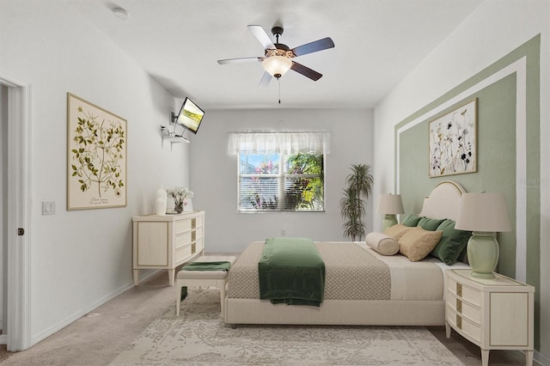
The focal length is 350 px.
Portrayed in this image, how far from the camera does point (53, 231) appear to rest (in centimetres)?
291

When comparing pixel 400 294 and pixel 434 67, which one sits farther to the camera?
pixel 434 67

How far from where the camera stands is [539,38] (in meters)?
2.38

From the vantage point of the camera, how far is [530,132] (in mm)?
2438

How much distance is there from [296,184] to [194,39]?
12.1 feet

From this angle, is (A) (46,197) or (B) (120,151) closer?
(A) (46,197)

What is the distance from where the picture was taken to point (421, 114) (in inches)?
171

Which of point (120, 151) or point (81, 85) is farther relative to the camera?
point (120, 151)

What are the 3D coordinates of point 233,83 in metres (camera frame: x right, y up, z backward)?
(-0.63, 1.50, -5.23)

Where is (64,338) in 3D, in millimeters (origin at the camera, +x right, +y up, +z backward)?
(-1682, -1249, -2773)

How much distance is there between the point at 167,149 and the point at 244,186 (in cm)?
178

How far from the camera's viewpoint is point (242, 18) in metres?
3.28

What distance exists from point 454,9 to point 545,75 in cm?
118

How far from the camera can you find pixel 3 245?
2693 millimetres

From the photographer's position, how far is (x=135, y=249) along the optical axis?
14.0ft

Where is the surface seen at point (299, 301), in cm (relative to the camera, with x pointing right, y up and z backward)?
(20, -99, -290)

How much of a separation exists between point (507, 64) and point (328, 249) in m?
2.36

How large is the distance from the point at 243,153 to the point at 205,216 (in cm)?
142

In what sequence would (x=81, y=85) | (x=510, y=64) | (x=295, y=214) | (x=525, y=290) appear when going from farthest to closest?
(x=295, y=214)
(x=81, y=85)
(x=510, y=64)
(x=525, y=290)

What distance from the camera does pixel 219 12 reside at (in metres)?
3.17

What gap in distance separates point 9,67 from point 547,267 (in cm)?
395

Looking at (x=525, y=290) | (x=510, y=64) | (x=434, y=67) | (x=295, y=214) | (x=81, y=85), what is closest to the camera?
(x=525, y=290)

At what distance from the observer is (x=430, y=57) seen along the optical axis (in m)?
4.10
